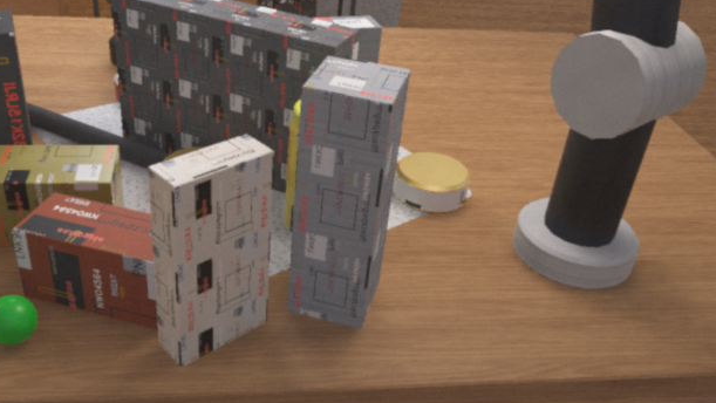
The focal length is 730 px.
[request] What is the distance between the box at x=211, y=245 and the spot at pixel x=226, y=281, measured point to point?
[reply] About 0.04 m.
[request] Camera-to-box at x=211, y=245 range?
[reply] About 0.54 m.
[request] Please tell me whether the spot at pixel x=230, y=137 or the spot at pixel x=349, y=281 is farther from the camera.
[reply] The spot at pixel x=230, y=137.
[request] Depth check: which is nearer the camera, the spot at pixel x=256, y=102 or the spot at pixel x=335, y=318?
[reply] The spot at pixel x=335, y=318.
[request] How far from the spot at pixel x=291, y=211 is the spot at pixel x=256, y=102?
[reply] About 0.13 m.
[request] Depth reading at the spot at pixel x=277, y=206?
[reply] About 0.79 m.
